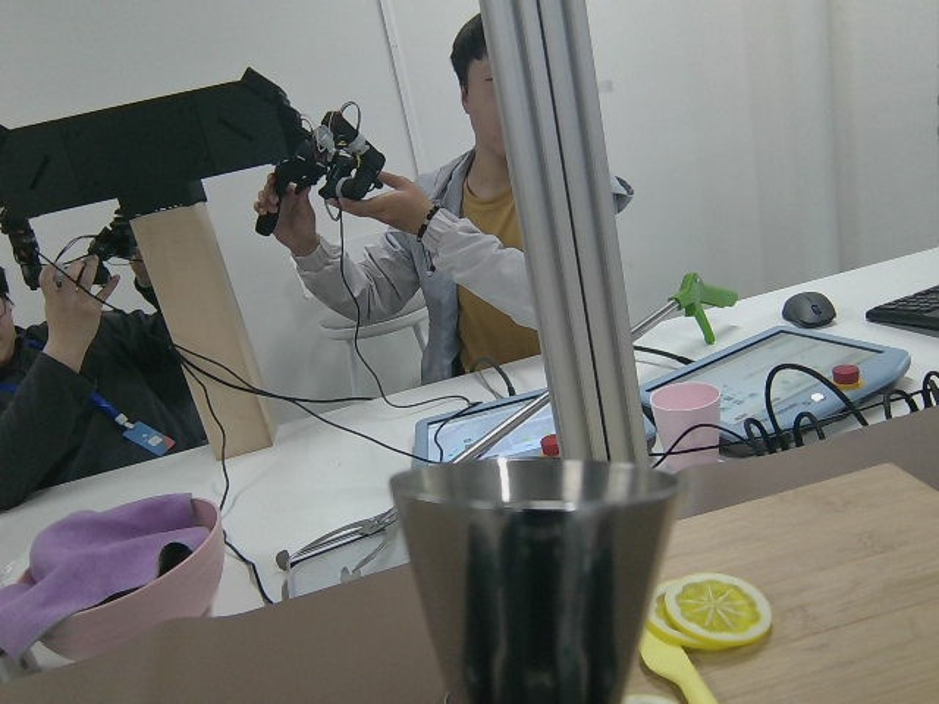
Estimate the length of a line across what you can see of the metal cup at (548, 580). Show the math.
Physical span ~ 6.3 cm
Edge pixels: (417, 580), (652, 580)
Span in pixels = 652 - 417 = 235 px
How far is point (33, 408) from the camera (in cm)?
112.0
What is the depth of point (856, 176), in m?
2.20
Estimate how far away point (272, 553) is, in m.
0.79
